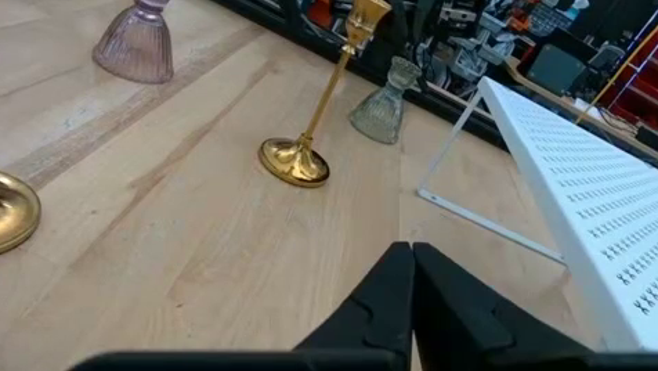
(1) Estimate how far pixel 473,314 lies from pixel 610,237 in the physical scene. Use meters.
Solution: 0.190 meters
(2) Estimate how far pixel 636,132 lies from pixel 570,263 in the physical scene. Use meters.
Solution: 2.711 meters
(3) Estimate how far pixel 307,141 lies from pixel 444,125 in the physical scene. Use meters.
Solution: 0.373 meters
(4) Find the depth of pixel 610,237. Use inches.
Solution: 8.4 inches
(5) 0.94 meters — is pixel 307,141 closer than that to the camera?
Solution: Yep
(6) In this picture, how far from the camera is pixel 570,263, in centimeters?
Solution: 19.4 centimeters
